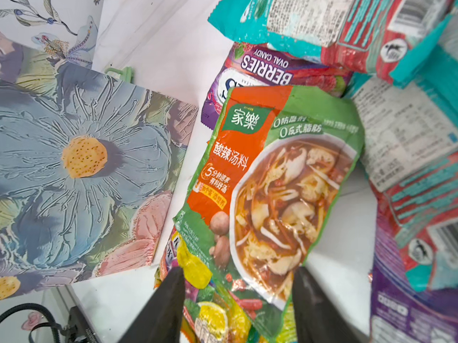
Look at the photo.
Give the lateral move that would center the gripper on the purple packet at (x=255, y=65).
Estimate: 0.8 inches to the right.
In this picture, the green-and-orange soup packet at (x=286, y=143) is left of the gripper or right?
Right.
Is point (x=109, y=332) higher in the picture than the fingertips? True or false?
False.
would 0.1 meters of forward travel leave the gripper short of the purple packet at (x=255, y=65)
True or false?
true
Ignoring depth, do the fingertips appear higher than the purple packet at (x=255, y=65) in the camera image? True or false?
False.
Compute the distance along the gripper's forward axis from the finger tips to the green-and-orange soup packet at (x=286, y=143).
3.4 inches more.
